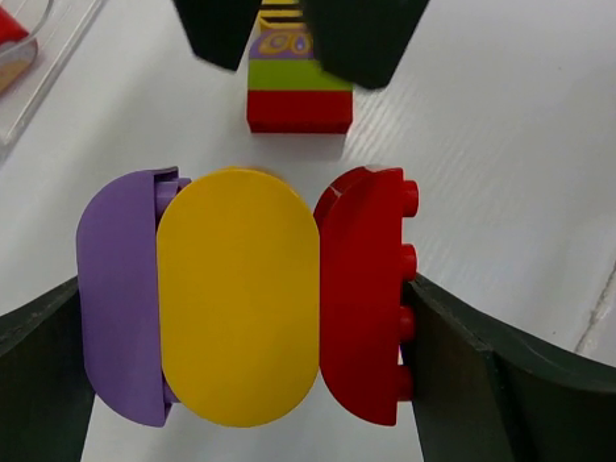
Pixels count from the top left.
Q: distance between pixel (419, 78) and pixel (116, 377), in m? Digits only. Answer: 0.29
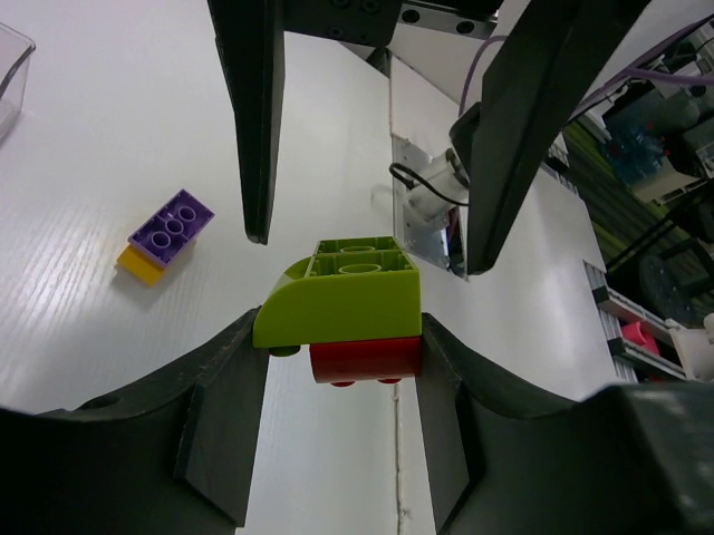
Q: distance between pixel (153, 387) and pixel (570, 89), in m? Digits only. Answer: 0.12
